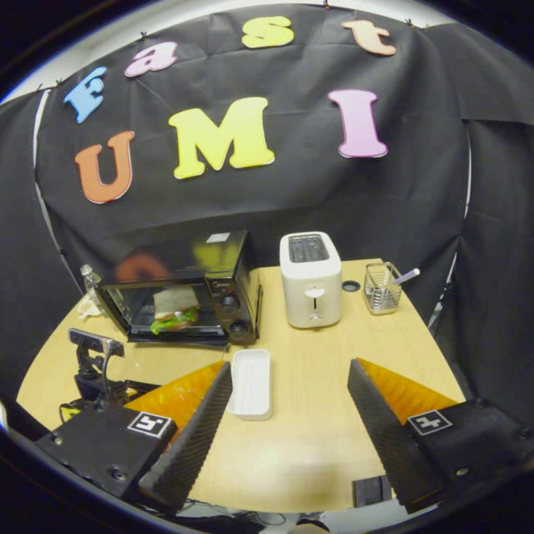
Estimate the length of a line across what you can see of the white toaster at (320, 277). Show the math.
Real size ≈ 11.7 cm
Edges: (283, 283), (341, 275)
Size in the image = sqrt((341 - 283)^2 + (283 - 275)^2) = 59 px
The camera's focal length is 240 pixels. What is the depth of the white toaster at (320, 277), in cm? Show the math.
Distance from the camera = focal length * real size / size in the image = 240 * 11.7 / 59 = 47.6 cm
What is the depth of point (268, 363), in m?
0.43
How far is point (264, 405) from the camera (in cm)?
34.6
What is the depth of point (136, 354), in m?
0.47
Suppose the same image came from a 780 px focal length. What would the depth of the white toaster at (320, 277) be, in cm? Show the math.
Distance from the camera = focal length * real size / size in the image = 780 * 11.7 / 59 = 154.7 cm
